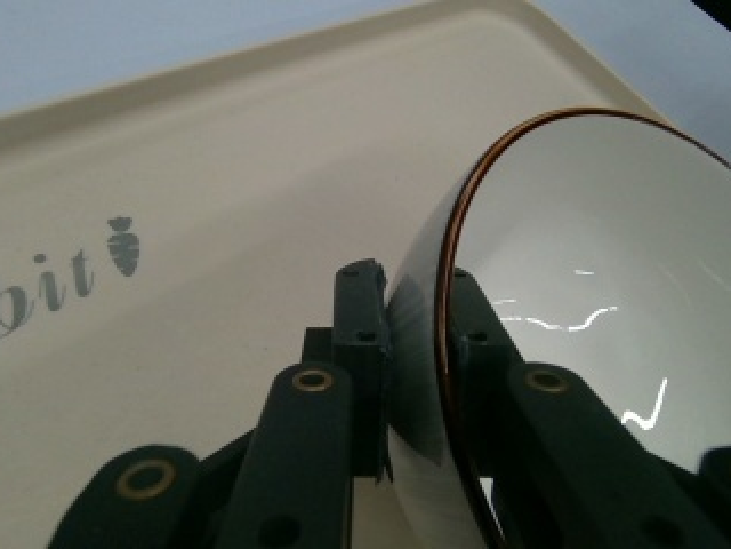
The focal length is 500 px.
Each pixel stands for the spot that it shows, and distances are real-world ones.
Give an estimate of the distance between point [17, 351] and point [723, 282].
Answer:
6.6 in
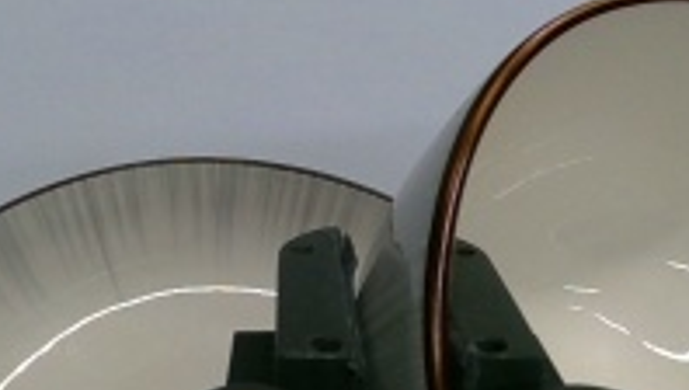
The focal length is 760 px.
Give an estimate of the distance between point [687, 297] and point [339, 106].
Answer:
6.1 in
